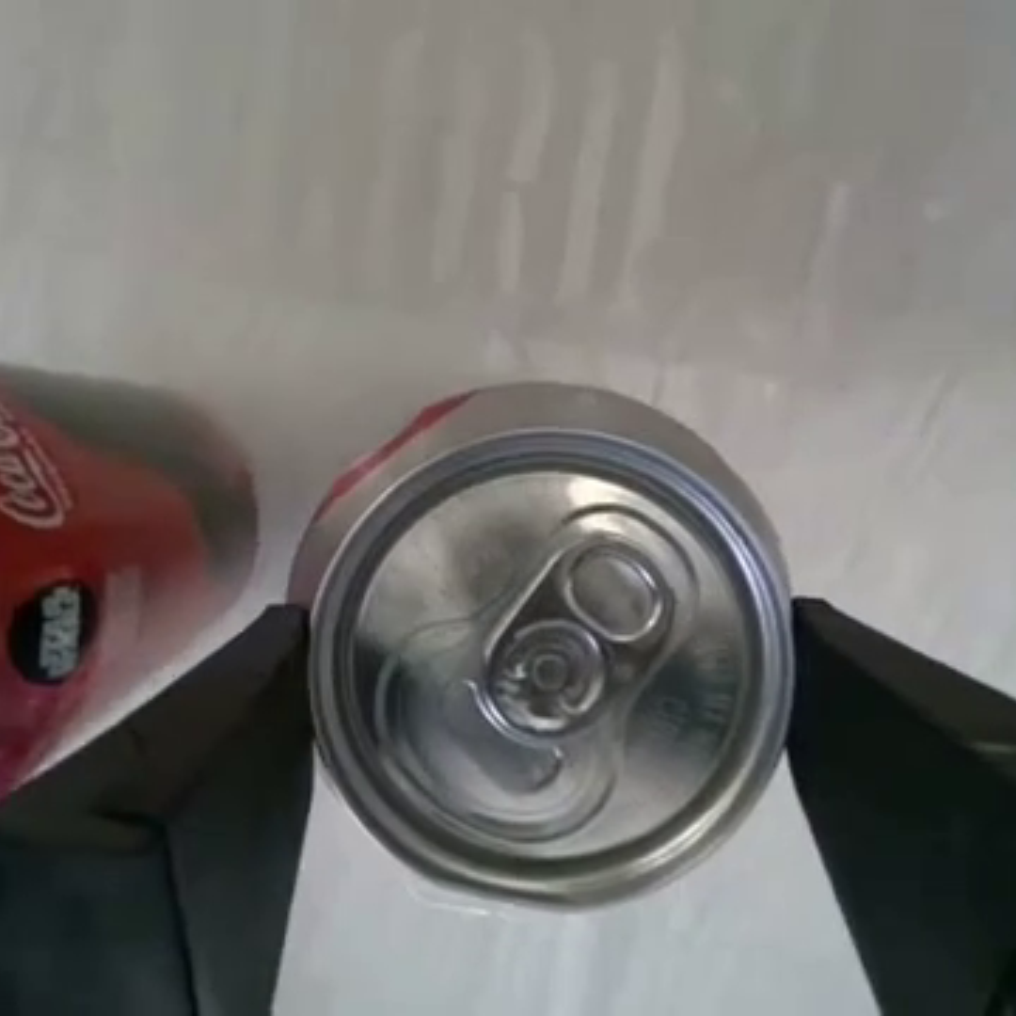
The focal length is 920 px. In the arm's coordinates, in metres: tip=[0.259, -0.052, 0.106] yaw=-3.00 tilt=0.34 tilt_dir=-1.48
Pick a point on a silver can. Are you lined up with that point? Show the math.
Silver can: at (540, 577)
Where the gripper would land: (550, 658)
Error right in the image ~ -0.002 m
Error up in the image ~ 0.010 m
Image right, in the arm's axes = (cos(yaw), sin(yaw)) = (cos(-3.00), sin(-3.00)) = (-0.990, -0.141)
Image up, in the arm's axes = (-sin(yaw), cos(yaw)) = (0.141, -0.990)
Move = error right * image right + error up * image up = -0.002 * (-0.990, -0.141) + 0.010 * (0.141, -0.990) = (0.003, -0.010) m
New position = tip + move = (0.259, -0.052) + (0.003, -0.010) = (0.262, -0.062) m
Length of the move = sqrt(0.003**2 + (-0.010)**2) = 0.010 m
Lined up (within 0.02 m)? 0.010 < 0.02, so yes
